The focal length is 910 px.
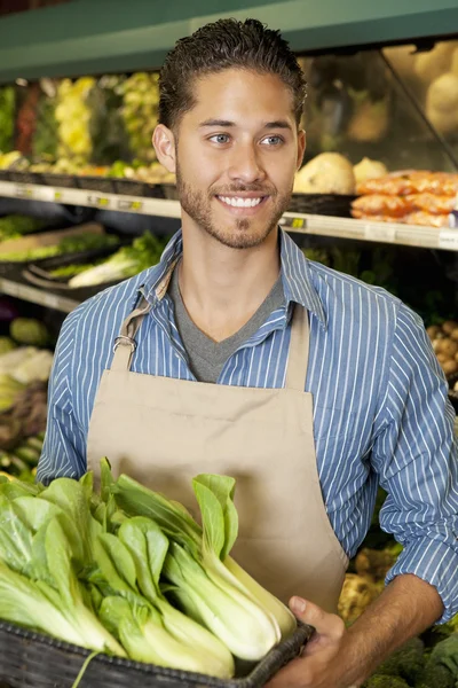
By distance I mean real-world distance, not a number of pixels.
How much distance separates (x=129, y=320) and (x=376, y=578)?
5.52ft

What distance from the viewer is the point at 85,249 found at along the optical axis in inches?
205

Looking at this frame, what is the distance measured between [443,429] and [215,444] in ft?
1.54

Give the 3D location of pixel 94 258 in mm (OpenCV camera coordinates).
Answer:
(-760, -482, 5148)

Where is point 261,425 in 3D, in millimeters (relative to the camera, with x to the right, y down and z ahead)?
(67, 169, 1880)

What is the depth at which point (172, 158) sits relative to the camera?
207 centimetres

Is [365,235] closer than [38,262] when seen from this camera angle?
Yes

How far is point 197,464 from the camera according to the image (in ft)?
6.21

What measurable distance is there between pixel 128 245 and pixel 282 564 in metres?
3.53

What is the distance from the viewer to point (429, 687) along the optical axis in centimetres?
253

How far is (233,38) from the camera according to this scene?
1.91m

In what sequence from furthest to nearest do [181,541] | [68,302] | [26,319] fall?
[26,319], [68,302], [181,541]

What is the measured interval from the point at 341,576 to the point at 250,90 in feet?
3.40

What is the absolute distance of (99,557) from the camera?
142 cm

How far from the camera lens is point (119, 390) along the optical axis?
201 centimetres

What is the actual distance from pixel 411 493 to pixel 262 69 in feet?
3.04

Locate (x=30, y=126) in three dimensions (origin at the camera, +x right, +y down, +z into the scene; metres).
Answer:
(-1.27, -1.39, 5.82)

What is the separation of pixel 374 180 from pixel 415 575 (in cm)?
177

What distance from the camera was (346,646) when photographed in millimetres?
1559

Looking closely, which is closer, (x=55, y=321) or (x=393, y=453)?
(x=393, y=453)

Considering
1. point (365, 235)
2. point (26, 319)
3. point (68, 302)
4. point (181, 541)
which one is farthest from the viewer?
point (26, 319)

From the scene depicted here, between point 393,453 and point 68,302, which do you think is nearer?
point 393,453

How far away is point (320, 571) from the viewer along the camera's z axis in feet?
6.19
